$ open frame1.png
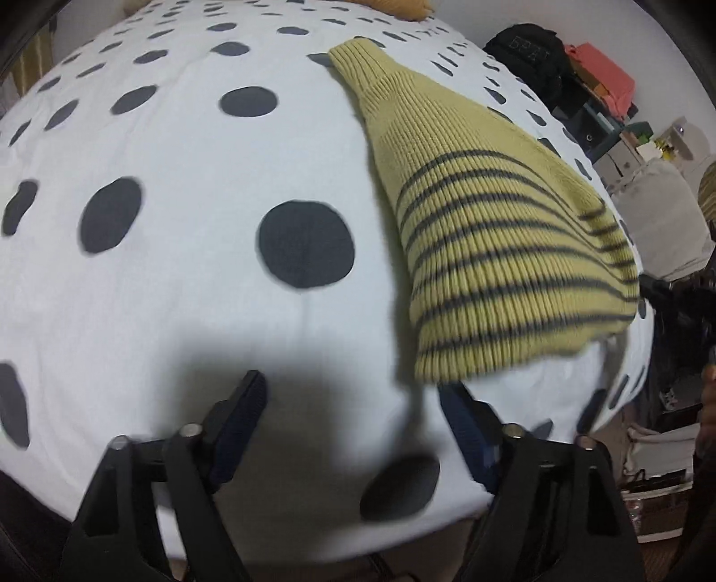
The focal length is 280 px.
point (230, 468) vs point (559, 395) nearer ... Point (230, 468).
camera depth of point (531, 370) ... 6 inches.
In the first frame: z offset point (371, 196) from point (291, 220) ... 1 inch.
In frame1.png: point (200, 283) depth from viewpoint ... 5 inches.
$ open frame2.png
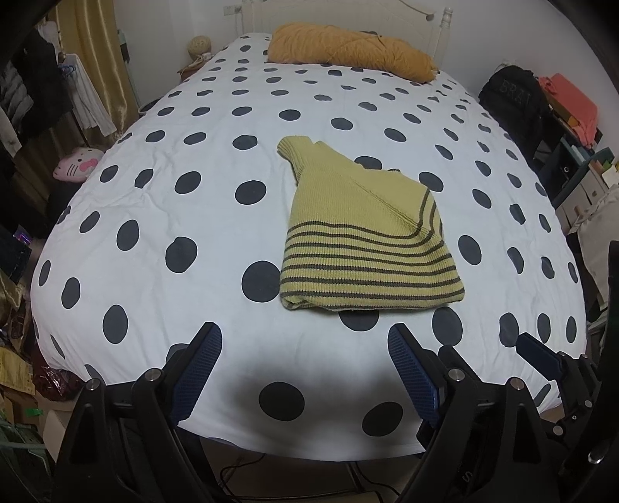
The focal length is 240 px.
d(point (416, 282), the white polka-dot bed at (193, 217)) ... 15 inches.
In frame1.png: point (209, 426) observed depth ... 3 inches.
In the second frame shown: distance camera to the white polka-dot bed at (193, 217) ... 15 inches.
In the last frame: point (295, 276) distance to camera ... 12 inches.
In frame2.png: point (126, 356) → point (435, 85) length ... 61 inches.
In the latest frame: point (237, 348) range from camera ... 11 inches.
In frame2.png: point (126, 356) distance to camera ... 10 inches.
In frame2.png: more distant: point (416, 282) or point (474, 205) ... Point (474, 205).
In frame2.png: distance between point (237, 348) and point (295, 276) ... 5 inches.
